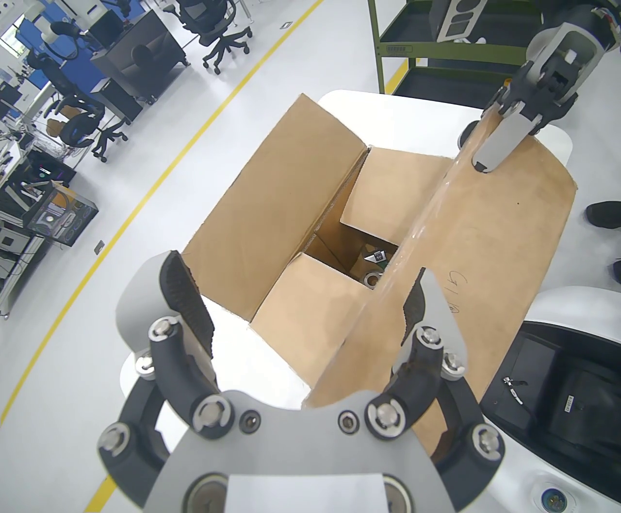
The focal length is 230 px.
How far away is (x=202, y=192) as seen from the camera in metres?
1.734

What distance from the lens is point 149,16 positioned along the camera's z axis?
90.66 inches

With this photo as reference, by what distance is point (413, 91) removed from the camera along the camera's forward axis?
1146 millimetres

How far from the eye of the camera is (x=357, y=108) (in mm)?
596

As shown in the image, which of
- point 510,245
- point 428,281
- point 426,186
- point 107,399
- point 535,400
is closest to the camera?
point 428,281

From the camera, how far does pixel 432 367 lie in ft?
0.240

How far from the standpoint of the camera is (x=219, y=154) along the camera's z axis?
6.039ft

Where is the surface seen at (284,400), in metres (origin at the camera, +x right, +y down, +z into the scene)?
(-0.031, 0.242, 0.395)

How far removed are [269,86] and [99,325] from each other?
2.326 meters

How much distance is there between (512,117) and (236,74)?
2881 millimetres

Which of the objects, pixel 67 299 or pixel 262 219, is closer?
pixel 262 219

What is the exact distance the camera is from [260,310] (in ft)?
0.994

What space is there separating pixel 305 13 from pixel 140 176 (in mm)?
2426

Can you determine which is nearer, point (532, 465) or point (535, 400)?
point (532, 465)

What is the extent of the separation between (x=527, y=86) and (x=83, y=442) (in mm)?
2224

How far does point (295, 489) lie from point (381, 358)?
0.139 meters

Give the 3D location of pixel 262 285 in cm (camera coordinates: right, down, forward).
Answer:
(-5.3, 3.4, 30.7)

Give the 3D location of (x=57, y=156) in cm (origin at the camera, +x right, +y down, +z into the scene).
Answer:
(-349.1, -147.3, 302.7)

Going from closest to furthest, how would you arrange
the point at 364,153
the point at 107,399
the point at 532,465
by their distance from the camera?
the point at 364,153 < the point at 532,465 < the point at 107,399

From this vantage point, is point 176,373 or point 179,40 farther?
point 179,40

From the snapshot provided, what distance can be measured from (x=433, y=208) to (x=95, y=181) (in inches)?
138.35

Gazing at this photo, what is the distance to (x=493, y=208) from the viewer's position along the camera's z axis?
0.186 metres

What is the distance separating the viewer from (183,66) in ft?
9.471
